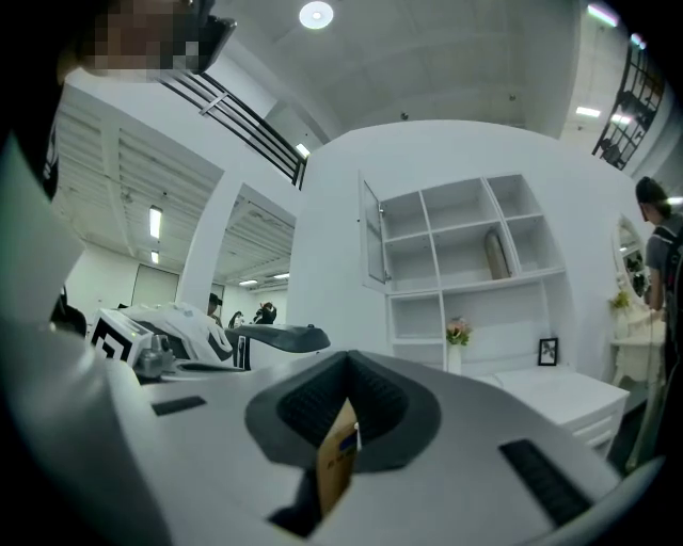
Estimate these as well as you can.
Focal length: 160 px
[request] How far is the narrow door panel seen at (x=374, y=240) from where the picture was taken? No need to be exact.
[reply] 81 cm
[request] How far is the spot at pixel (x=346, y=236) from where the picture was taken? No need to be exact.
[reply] 144 cm
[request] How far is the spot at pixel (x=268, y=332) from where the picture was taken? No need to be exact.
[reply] 79 cm
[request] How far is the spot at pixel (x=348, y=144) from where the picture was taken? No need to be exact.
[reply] 186 cm
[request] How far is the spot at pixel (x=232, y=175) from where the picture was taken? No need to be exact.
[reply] 120 cm
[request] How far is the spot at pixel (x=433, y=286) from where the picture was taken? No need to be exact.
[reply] 95 cm
